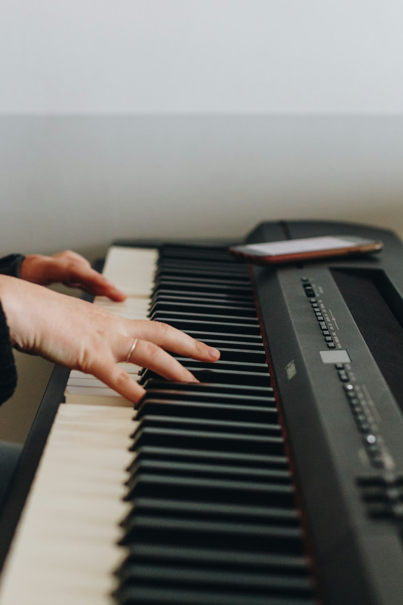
What's the range from the camera to the black piano key @ (215, 579) in cm? 41 cm.
How far do you reckon the black piano key @ (215, 579) is from the phone screen @ (300, 245) in cm? 32 cm.
Work out how far the smartphone @ (306, 249) is from the white piano key @ (122, 365). Answer in cm. 19 cm.
distance camera the white piano key @ (122, 365)
Answer in cm. 55 cm.
Could you estimate how far the smartphone is from the camera in cm? 65 cm.
how far between point (20, 338) and point (144, 267)
Answer in cm. 19 cm.
